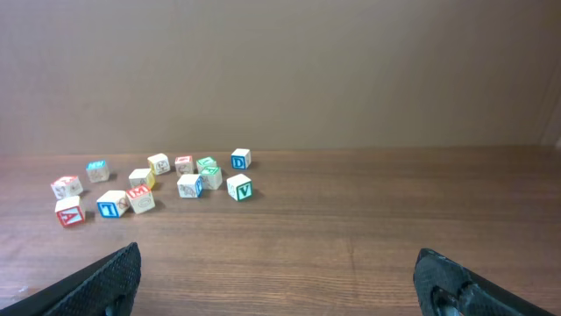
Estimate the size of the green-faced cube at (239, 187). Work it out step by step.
Real size ≈ 4.2 cm
Opposite edges: (228, 191), (252, 183)
Apparent size = sqrt((252 - 228)^2 + (191 - 183)^2) = 25 px
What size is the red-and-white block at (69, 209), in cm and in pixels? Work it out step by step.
Real size ≈ 4.3 cm
Opposite edges: (66, 197), (73, 225)
Apparent size = sqrt((73 - 66)^2 + (225 - 197)^2) = 29 px
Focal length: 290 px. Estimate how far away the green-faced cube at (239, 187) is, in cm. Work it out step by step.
Distance = focal length * real size / apparent size = 290 * 4.2 / 25 = 48.7 cm
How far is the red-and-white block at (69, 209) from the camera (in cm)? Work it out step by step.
Distance = focal length * real size / apparent size = 290 * 4.3 / 29 = 43.0 cm
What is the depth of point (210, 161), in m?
0.528
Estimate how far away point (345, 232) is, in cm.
38.0
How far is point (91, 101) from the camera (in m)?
0.609
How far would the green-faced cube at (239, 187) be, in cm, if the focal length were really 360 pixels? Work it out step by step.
Distance = focal length * real size / apparent size = 360 * 4.2 / 25 = 60.5 cm
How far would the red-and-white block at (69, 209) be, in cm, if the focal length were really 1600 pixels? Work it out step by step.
Distance = focal length * real size / apparent size = 1600 * 4.3 / 29 = 237.2 cm
